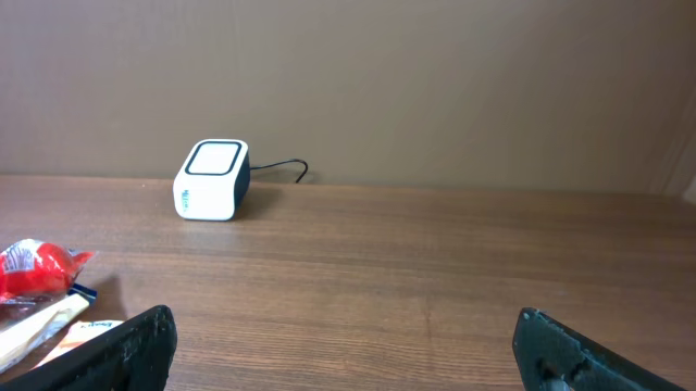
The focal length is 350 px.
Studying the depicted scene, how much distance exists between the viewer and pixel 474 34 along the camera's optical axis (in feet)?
1.720

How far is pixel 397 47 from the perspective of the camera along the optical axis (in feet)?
1.772

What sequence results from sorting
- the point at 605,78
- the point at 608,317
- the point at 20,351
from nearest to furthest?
the point at 20,351, the point at 608,317, the point at 605,78

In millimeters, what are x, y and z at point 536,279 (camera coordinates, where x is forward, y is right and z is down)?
(400, 219, 97)

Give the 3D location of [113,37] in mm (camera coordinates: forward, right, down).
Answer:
(565, -374, -255)

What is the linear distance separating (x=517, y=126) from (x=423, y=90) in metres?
0.167

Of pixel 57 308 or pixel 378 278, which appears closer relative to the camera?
pixel 57 308

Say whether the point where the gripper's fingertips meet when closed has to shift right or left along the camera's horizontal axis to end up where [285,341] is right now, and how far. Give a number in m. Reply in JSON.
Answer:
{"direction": "left", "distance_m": 0.053}

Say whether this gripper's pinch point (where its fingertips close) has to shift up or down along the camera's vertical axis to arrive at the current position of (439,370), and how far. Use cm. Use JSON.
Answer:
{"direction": "down", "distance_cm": 11.2}

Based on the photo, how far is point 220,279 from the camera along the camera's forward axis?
396 mm

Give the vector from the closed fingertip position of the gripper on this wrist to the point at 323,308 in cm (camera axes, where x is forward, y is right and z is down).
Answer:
(26.1, -2.1, 8.1)

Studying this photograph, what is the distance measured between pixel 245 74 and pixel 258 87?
0.029 m

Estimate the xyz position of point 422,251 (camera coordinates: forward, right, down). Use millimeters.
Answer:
(450, 99, 72)

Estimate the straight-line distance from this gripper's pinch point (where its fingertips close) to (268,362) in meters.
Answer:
0.239

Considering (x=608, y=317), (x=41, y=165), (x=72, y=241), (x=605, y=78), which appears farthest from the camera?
(x=41, y=165)

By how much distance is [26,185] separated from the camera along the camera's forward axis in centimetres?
62.5

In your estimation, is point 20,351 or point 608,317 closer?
point 20,351

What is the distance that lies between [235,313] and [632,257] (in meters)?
0.480

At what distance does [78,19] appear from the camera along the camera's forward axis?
1.829 ft

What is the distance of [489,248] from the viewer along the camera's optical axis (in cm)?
45.6

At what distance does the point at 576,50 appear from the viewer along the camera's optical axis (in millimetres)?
523

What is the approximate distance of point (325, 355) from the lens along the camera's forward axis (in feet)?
0.999

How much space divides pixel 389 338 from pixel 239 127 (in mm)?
445

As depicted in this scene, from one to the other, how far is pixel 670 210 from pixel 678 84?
194 mm

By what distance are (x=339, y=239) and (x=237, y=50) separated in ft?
1.132

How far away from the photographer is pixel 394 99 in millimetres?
574

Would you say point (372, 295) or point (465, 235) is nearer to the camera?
point (372, 295)
